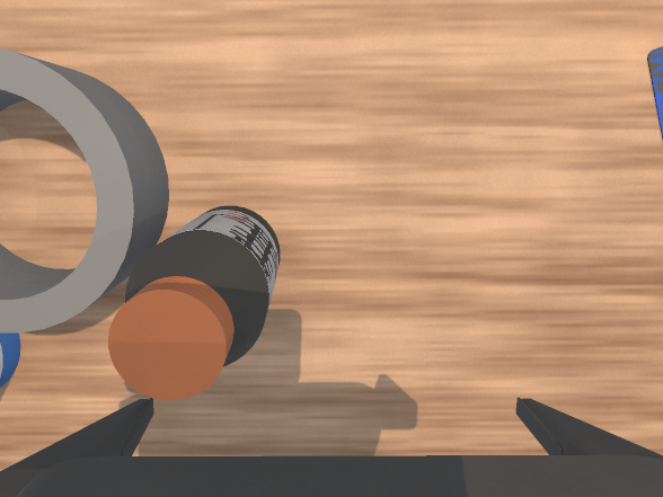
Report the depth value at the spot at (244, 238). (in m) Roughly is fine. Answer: approximately 0.18 metres
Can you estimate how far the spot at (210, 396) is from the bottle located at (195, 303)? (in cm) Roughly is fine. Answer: approximately 14 centimetres
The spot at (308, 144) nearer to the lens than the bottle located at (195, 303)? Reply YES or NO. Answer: NO
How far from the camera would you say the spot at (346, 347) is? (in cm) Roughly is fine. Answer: approximately 25 centimetres
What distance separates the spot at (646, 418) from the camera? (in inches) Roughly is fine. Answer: approximately 10 inches
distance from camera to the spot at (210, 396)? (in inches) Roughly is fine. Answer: approximately 10 inches
